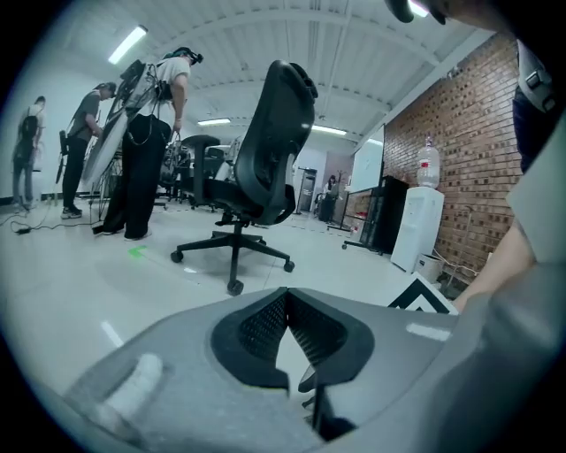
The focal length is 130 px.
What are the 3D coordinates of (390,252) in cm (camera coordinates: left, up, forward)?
(-143.9, -39.9, 151.7)

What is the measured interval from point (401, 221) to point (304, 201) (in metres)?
3.572

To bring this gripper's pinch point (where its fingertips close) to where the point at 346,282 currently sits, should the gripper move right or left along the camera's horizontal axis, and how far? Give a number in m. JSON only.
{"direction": "right", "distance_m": 0.372}

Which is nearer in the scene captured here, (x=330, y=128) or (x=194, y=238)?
(x=194, y=238)

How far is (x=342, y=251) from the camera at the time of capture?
137.4 centimetres

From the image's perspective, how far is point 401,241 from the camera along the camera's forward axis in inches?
44.09

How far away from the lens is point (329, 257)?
3.744ft

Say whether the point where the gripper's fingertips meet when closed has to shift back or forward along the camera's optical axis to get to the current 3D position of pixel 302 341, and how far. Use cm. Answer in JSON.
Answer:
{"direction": "back", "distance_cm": 3.0}

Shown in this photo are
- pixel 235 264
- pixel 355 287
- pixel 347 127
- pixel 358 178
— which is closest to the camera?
pixel 235 264

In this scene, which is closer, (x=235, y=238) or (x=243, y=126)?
(x=235, y=238)

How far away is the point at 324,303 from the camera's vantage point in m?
0.079

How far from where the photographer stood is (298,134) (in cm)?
62.5

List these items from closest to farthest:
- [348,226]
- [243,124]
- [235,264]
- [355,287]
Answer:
1. [235,264]
2. [355,287]
3. [348,226]
4. [243,124]

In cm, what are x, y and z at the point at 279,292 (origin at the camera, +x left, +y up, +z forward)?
(0.4, -5.3, 9.6)

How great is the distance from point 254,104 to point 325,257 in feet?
13.070

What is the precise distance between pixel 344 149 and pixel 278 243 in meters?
4.021

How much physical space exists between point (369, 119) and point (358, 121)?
0.989 ft

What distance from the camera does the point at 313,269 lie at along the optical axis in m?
0.875

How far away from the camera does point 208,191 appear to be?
1.649 ft

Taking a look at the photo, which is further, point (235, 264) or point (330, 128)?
point (330, 128)

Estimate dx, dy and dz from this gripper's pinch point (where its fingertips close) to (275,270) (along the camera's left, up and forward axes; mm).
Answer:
(62, -231, 670)

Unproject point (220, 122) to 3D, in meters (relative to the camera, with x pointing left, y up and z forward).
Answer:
(1.852, 2.931, 3.123)

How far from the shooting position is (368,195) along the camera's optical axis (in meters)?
1.929

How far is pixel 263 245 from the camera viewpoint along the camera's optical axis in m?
0.781

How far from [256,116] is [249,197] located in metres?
0.319

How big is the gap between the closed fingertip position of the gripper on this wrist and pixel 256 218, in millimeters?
493

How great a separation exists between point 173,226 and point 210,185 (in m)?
1.043
